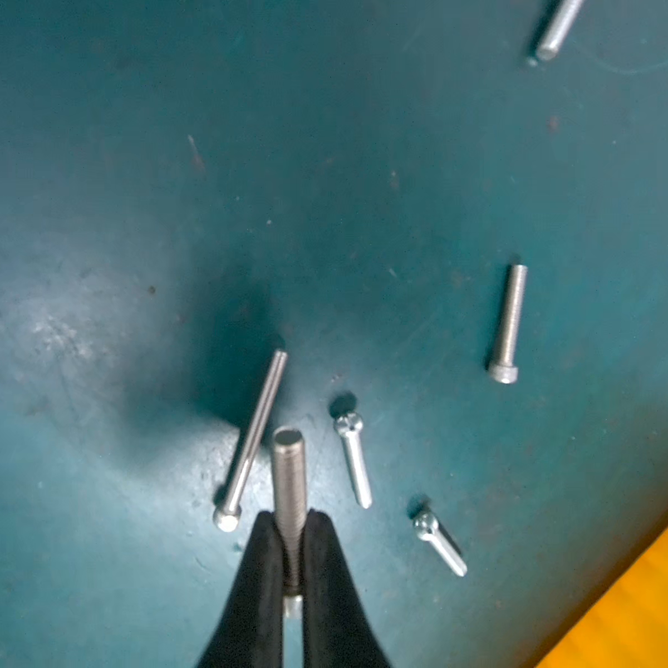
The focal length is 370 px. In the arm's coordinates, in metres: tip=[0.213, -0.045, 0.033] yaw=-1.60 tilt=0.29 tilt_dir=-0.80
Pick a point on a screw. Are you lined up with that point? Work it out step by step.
Screw: pixel (347, 425)
Where the gripper would land: (296, 536)
Error right in the image ≈ 0.020 m
Error up in the image ≈ 0.016 m
Image right, in the arm's axes = (cos(yaw), sin(yaw)) = (cos(-1.60), sin(-1.60)) = (-0.029, -1.000)
Image up, in the arm's axes = (-sin(yaw), cos(yaw)) = (1.000, -0.029)
Move = error right * image right + error up * image up = 0.020 * (-0.029, -1.000) + 0.016 * (1.000, -0.029) = (0.015, -0.020) m
Goal = tip + move = (0.213, -0.045) + (0.015, -0.020) = (0.228, -0.065) m
Length of the move = sqrt(0.015^2 + (-0.020)^2) = 0.025 m
Lined up (within 0.02 m)? 0.025 >= 0.02, so no
